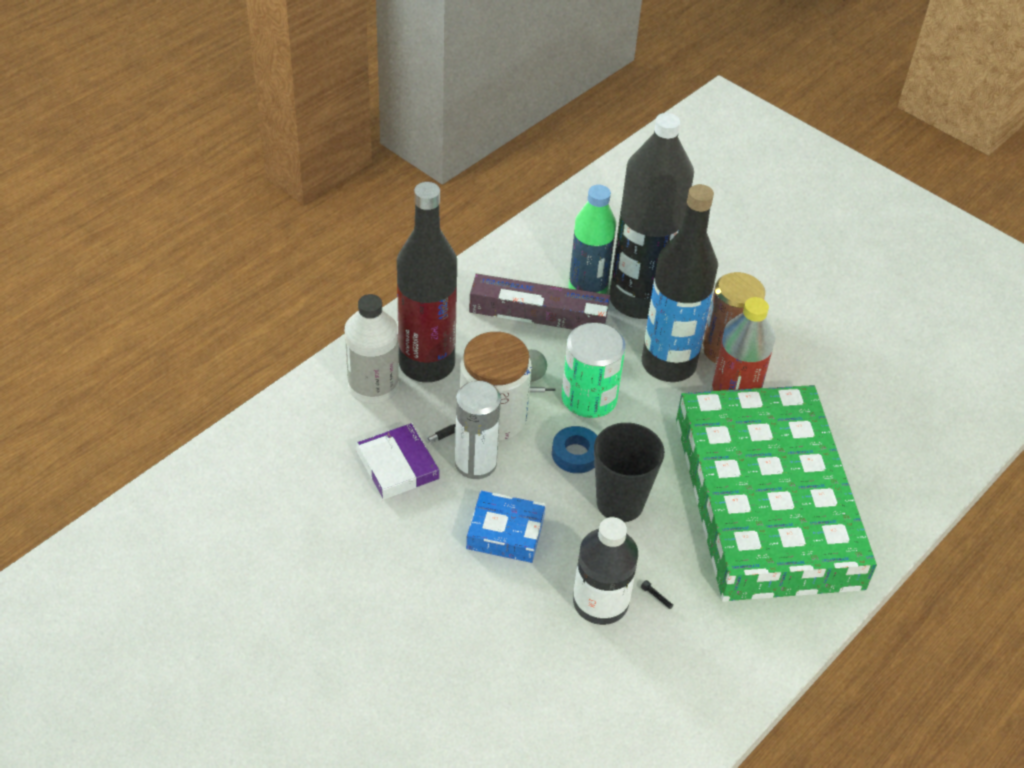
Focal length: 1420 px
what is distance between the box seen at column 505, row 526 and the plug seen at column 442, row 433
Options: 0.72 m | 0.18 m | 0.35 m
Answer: 0.18 m
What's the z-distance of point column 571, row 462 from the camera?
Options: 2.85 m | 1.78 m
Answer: 1.78 m
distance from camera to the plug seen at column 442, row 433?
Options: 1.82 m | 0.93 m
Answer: 1.82 m
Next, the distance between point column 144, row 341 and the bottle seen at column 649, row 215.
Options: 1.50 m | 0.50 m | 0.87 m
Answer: 1.50 m
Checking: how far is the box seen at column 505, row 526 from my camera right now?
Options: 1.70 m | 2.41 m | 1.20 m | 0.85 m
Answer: 1.70 m
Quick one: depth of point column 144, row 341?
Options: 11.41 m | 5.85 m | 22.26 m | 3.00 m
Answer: 3.00 m
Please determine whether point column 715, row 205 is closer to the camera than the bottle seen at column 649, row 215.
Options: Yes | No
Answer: No
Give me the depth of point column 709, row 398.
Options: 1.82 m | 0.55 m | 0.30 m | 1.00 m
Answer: 1.82 m
